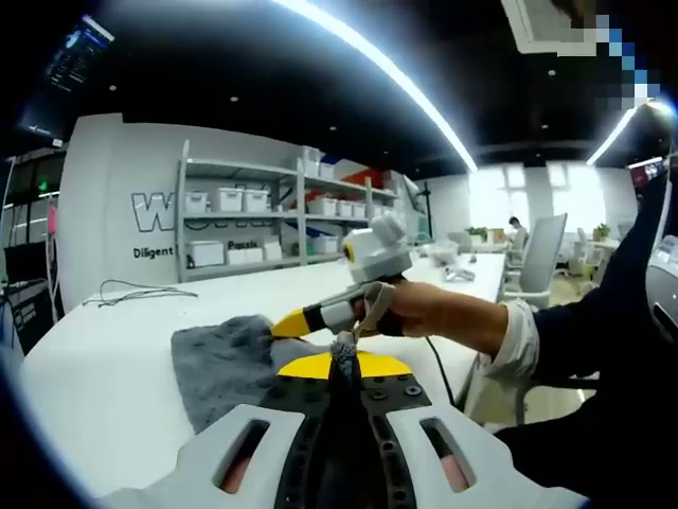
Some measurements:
**Tell me which of the point at (271,229) and the point at (155,301) sits nearer to the lens.
1) the point at (271,229)
2) the point at (155,301)**
2

**Estimate the true distance between the point at (155,301) and the point at (370,271).
1) 17 inches
2) 5 inches
3) 30 inches
4) 9 inches**
3

**Less than 5.8 inches between the lens and the point at (317,403)?
1) Yes
2) No**
1

**For this image, is the point at (466,116) less than 63 inches away from the camera?
1) No
2) Yes**
1

**Along the viewing direction, how far away is the point at (370,271)?
1) 21 inches
2) 10 inches**
2

